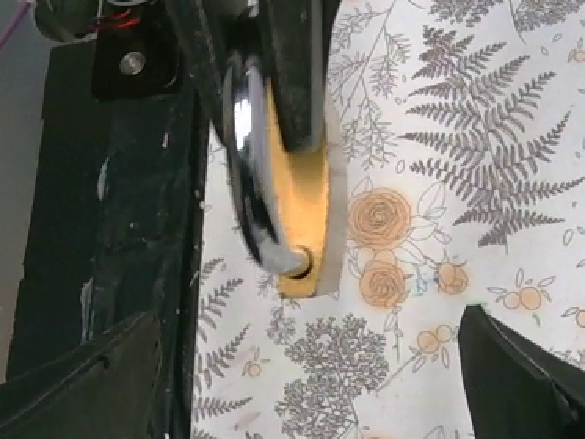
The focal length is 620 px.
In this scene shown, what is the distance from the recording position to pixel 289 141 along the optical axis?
0.394 feet

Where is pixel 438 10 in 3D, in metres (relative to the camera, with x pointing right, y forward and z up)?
(0.097, 0.411, 0.139)

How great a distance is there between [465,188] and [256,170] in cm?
27.6

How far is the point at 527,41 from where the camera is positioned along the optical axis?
38.6 cm

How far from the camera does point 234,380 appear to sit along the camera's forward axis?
360 millimetres

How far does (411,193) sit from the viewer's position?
0.371 meters

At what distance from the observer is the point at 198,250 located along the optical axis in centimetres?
40.0

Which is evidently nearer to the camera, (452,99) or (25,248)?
(452,99)

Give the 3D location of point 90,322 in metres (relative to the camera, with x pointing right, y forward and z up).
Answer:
(-0.130, 0.399, -0.066)

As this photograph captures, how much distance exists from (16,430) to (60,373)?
23 millimetres

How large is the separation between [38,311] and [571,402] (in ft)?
1.274

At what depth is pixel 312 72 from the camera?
111 millimetres

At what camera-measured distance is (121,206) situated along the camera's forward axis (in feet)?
1.397

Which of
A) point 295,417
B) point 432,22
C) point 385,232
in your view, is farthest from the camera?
point 432,22

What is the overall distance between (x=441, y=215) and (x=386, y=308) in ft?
0.210

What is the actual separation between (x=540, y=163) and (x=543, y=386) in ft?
0.943

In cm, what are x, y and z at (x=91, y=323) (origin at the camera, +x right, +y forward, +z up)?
(-12.9, 39.9, -6.7)

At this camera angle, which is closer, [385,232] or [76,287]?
[385,232]

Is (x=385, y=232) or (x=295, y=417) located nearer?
(x=295, y=417)

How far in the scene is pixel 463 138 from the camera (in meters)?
0.375

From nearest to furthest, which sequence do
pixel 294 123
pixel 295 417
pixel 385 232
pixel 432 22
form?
pixel 294 123
pixel 295 417
pixel 385 232
pixel 432 22

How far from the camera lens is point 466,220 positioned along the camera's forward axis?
356mm

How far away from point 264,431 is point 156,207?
16.6 centimetres
